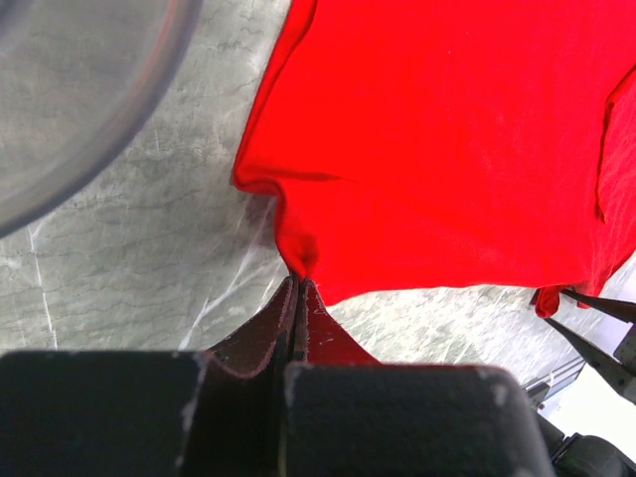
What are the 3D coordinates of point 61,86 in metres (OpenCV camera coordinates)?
(-0.074, -0.045, 0.112)

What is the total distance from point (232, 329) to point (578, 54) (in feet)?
0.94

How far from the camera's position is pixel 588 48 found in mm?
263

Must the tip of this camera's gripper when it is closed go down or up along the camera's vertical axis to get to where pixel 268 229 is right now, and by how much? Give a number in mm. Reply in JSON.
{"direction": "up", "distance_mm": 23}

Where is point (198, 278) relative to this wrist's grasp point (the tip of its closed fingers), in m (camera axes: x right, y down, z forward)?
(-0.045, -0.001, 0.018)

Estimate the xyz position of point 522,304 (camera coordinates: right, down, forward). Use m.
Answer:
(0.218, 0.067, 0.409)

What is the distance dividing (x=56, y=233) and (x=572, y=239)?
0.42 metres

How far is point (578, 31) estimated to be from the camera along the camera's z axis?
0.815 feet

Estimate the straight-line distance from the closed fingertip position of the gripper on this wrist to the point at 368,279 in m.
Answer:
0.09

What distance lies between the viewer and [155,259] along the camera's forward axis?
6.01 inches

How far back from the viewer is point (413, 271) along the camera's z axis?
0.821ft

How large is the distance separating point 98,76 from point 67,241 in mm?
56

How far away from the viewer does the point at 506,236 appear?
0.31 metres

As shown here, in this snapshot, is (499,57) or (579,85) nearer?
(499,57)

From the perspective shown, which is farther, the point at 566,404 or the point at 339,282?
the point at 566,404

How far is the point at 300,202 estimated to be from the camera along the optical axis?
0.18m

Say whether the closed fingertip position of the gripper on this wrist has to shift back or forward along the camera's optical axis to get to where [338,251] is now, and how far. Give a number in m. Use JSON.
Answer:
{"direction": "forward", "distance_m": 0.052}

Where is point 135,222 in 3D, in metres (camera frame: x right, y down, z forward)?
(-0.066, -0.007, 0.142)

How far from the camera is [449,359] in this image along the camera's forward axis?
1.186 ft

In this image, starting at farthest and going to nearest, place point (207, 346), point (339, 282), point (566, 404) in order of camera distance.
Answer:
point (566, 404) → point (339, 282) → point (207, 346)

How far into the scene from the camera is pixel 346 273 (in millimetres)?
212

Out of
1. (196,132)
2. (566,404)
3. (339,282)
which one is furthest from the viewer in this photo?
(566,404)

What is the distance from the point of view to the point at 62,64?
11.0cm

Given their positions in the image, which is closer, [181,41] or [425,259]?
[181,41]

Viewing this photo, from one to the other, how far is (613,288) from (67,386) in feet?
2.54

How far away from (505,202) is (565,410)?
724 mm

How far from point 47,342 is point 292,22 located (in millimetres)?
149
